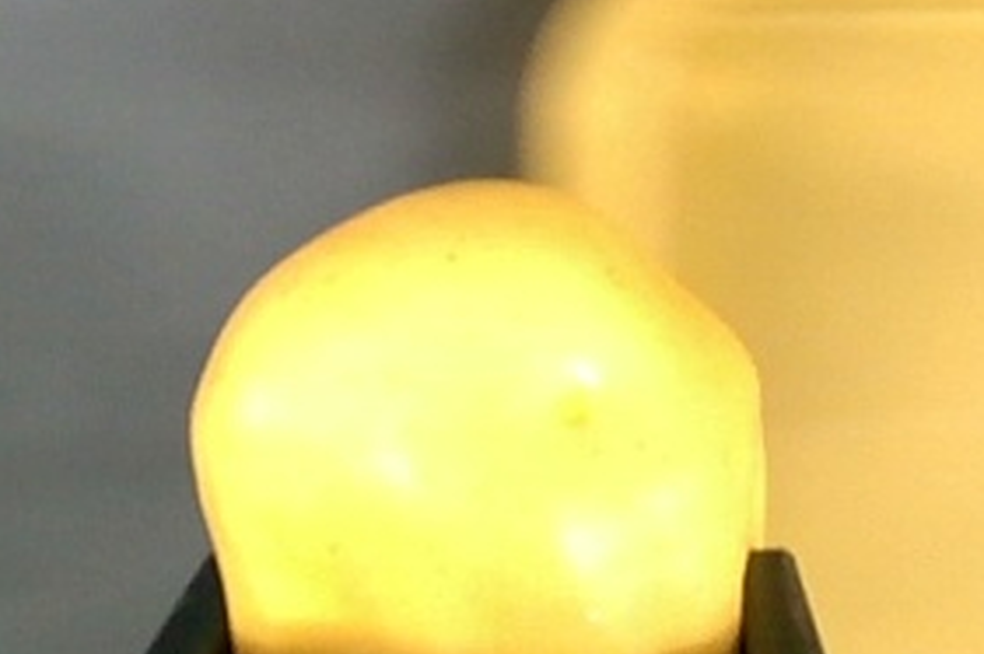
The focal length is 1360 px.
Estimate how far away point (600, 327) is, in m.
0.142
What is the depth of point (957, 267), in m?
0.292
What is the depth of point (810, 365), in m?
0.292
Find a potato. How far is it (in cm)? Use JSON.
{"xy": [474, 501], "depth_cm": 13.3}
